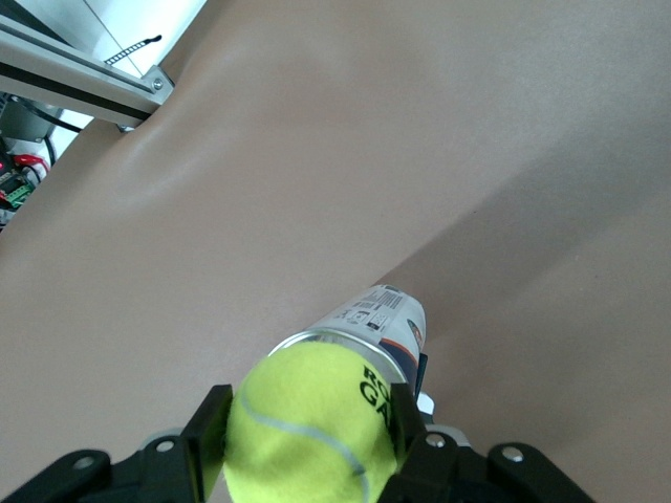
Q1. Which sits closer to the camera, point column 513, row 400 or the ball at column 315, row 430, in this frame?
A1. the ball at column 315, row 430

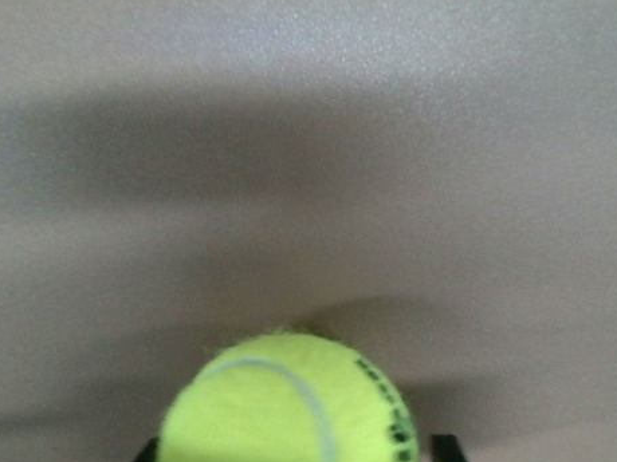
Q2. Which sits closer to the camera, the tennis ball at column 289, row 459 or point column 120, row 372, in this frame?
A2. the tennis ball at column 289, row 459

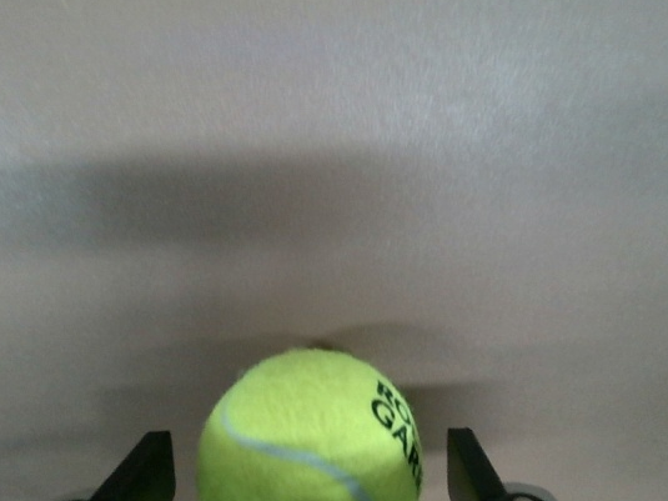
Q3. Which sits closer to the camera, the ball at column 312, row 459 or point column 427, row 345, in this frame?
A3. the ball at column 312, row 459

